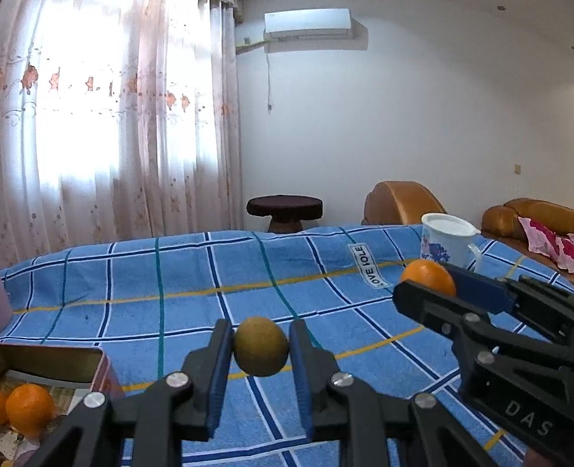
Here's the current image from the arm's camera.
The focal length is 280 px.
Relative to the camera, is pixel (115, 317) farther off than the greenish-yellow fruit @ (260, 345)?
=> Yes.
Is it the case that the open tin @ (42, 351) is closer to the camera than pixel (288, 65)?
=> Yes.
What distance is pixel (398, 408) from the camera at?
=> Around 6.6 cm.
Verify: pixel (264, 104) has smaller depth from the camera than pixel (76, 120).
=> No.
Given 100 cm, is pixel (230, 194) nearer the camera than that?
=> No.
